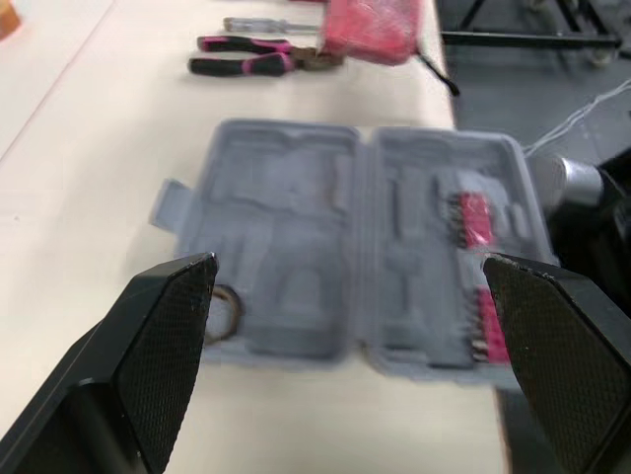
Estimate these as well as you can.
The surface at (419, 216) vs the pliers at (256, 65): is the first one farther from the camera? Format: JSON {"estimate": false}
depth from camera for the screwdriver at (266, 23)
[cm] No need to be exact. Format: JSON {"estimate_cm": 43}
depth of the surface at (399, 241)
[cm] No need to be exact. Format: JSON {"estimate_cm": 27}
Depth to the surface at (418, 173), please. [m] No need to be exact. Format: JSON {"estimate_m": 0.30}
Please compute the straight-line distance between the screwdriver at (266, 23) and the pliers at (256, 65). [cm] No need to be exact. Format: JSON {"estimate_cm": 9}
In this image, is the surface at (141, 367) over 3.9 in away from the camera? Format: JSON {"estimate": false}
